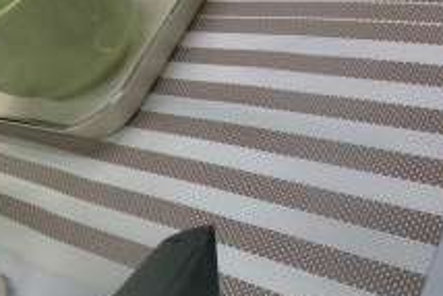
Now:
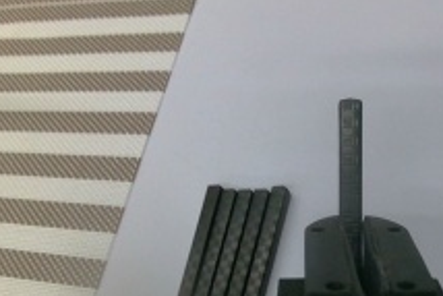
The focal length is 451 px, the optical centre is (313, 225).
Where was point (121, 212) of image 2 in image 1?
[422, 280]
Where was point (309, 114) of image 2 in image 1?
out of view
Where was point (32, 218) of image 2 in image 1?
[307, 262]
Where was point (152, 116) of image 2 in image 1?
out of view
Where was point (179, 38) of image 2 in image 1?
out of view
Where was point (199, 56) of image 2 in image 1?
out of view
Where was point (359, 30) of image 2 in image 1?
out of view
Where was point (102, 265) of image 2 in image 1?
out of view
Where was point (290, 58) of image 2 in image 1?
out of view
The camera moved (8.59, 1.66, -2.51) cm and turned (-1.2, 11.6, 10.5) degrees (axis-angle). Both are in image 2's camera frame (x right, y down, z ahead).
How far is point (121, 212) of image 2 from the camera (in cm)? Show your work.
Same point in image 1: (422, 280)
Lens distortion: small
Corrected for the turn = (422, 280) rotated by (1.2, -11.6, -10.5) degrees = (336, 257)
Parallax in x = 336 − 121 = 215 px
Pixels from centre = 336 − 313 = 23 px
Depth = (focal length × move right − pixels from centre × move ahead) ÷ parallax = (451 × 8.59 − 23 × (-2.51)) ÷ 215 = (3874.09 − (-57.73)) ÷ 215 = 3931.82 ÷ 215 = 18.3 cm
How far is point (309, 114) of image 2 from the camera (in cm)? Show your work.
Same point in image 1: out of view, so can't triangulate
Estimated depth ≈ 17.9 cm
